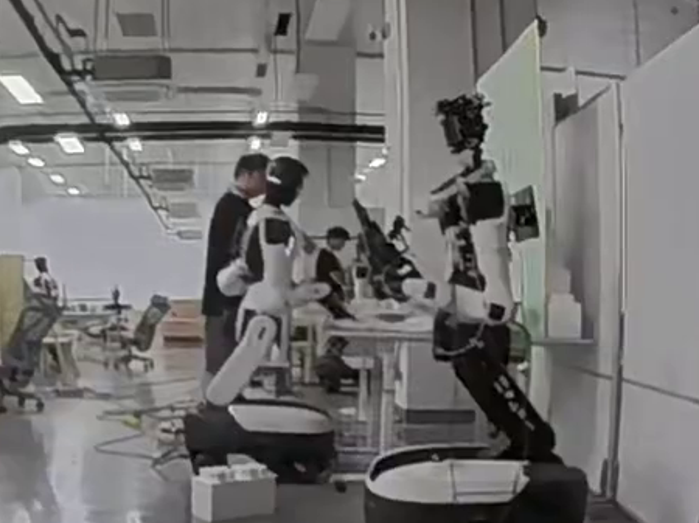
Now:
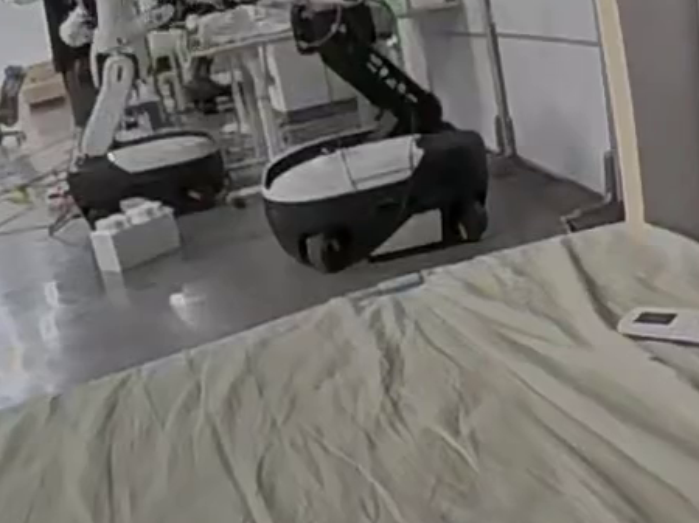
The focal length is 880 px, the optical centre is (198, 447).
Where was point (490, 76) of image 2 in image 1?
[607, 419]
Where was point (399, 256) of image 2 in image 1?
out of view
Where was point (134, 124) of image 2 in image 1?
[259, 384]
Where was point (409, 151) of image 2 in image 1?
[514, 475]
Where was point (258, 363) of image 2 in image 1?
out of view
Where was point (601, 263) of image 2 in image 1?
out of view
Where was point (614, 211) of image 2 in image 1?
out of view
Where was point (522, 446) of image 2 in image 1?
out of view
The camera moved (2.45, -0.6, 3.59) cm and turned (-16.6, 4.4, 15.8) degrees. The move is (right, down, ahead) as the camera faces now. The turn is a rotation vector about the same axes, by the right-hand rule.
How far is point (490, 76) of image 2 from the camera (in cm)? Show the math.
In image 1: (607, 419)
Lens distortion: too large to triangulate
Estimated depth ≈ 323.5 cm
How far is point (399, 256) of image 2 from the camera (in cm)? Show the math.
In image 1: out of view, so can't triangulate
Estimated depth ≈ 264.0 cm
